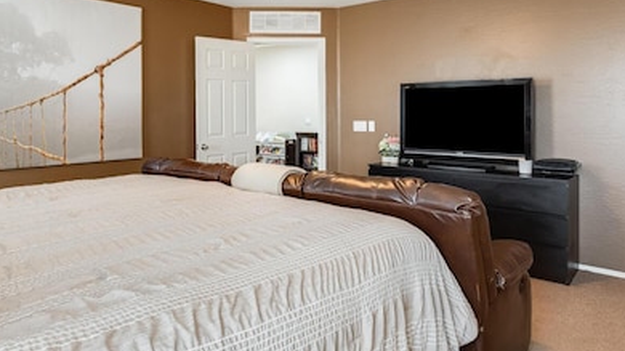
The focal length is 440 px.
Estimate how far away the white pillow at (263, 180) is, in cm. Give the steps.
Edge pixels: (230, 182), (305, 171)
Real span ~ 40.6 cm
Apparent span = sqrt((305 - 230)**2 + (182 - 171)**2) = 76 px
Depth = focal length * real span / apparent span = 440 * 40.6 / 76 = 235.1 cm
